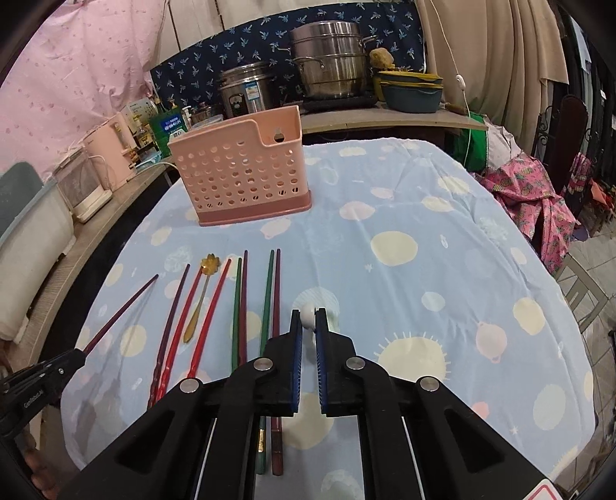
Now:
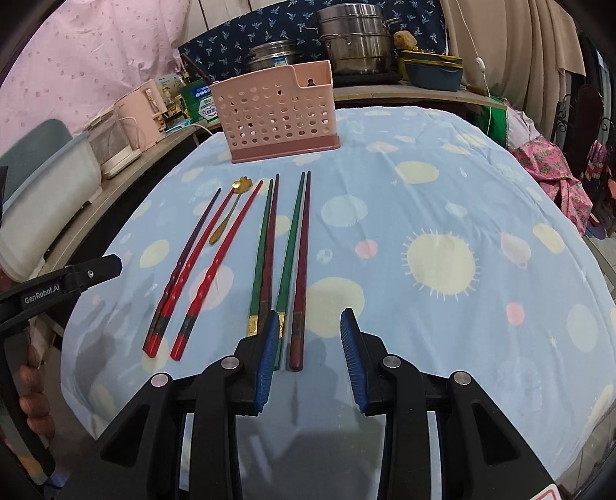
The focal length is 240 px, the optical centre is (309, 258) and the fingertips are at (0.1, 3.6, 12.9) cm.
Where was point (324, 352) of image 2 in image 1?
[301, 461]
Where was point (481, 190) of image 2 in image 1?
[462, 264]
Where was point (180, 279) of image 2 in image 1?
[161, 382]
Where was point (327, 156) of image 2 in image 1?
[297, 224]
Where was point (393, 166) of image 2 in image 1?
[368, 240]
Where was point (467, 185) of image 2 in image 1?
[447, 260]
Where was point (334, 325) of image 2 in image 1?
[309, 438]
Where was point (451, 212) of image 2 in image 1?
[428, 306]
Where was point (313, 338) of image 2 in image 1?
[290, 451]
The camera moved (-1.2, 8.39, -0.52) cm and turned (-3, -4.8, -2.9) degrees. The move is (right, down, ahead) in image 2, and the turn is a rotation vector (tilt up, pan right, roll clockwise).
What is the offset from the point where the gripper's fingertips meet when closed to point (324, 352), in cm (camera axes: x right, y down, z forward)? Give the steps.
Same point in image 1: (301, 461)
Lens distortion: too large to triangulate
Depth by eye ~ 14.2 cm
Right of the camera ~ 0.9 cm
Down from the camera ~ 5.9 cm
Offset = (right, down, depth) - fingertips = (0.9, 5.9, 14.2) - (0.1, 3.6, 12.9) = (0.8, 2.3, 1.3) cm
Between the fingers? no
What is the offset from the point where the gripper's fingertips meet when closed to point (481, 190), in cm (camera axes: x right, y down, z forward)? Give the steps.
Same point in image 1: (462, 264)
Lens distortion: too large to triangulate
Depth by eye ~ 21.5 cm
Right of the camera ~ 19.7 cm
Down from the camera ~ -7.9 cm
Offset = (right, down, depth) - fingertips = (19.7, -7.9, 21.5) - (0.1, 3.6, 12.9) = (19.6, -11.5, 8.6) cm
Between the fingers? no
